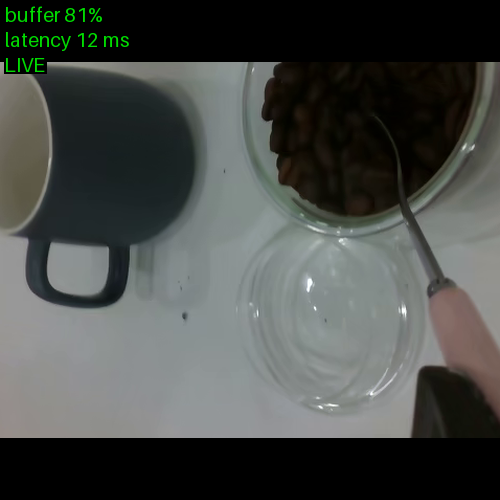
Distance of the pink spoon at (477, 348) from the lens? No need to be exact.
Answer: 13 centimetres
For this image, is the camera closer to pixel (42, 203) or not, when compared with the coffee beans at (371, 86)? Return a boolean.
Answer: False
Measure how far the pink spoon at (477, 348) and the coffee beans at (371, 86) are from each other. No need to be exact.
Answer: 11 centimetres
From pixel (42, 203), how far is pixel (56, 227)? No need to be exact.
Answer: 2 centimetres
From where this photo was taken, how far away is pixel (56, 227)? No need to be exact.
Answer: 30 centimetres
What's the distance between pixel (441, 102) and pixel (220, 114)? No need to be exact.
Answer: 17 centimetres
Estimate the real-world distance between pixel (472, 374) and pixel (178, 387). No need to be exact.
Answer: 26 centimetres
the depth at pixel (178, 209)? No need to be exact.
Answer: 35 centimetres
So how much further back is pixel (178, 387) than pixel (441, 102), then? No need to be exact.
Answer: 17 centimetres
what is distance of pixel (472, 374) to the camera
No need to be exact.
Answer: 13 centimetres
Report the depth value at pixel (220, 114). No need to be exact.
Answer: 34 centimetres
